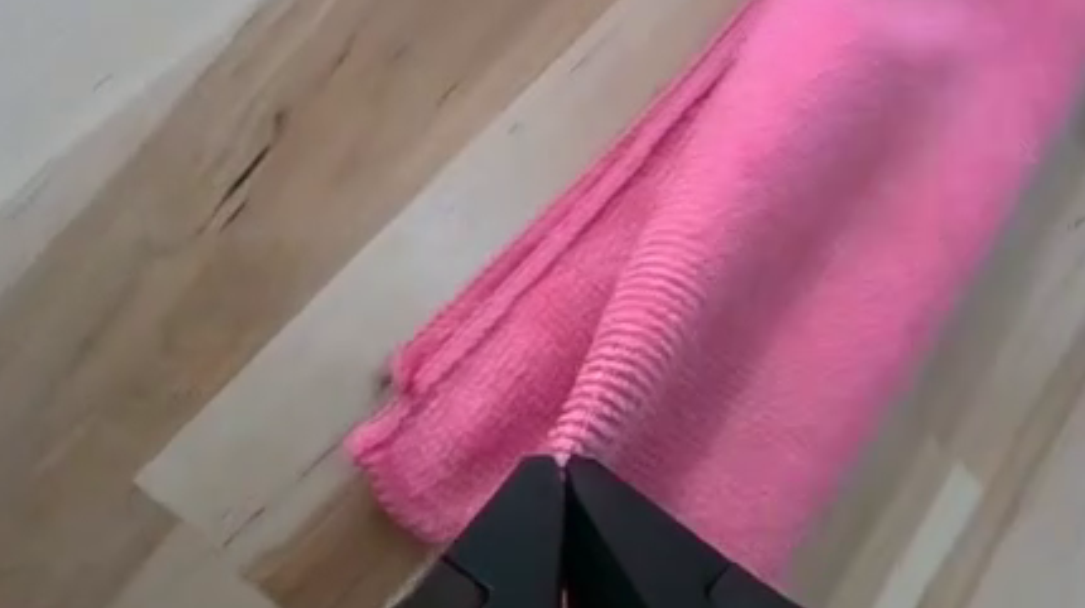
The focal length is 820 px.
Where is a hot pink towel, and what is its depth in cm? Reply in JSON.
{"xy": [682, 339], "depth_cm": 13.8}
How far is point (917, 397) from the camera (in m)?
0.177
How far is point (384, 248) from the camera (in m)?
0.145
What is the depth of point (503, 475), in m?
0.142
